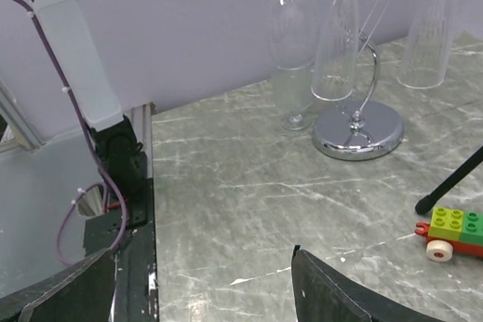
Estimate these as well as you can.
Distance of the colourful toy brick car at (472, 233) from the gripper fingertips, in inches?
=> 15.4
